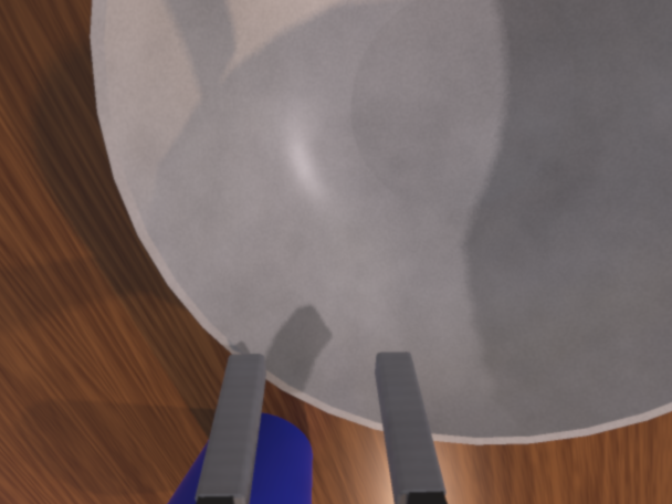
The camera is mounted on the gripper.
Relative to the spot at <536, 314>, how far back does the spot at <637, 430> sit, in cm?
I'd say 5.3cm.
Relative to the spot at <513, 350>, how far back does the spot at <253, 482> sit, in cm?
I'd say 3.9cm.
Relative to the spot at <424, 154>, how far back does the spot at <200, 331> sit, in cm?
I'd say 5.4cm.
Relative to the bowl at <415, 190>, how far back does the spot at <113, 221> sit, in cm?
I'd say 2.5cm.
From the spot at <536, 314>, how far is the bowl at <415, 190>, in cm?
I get 6.1cm.
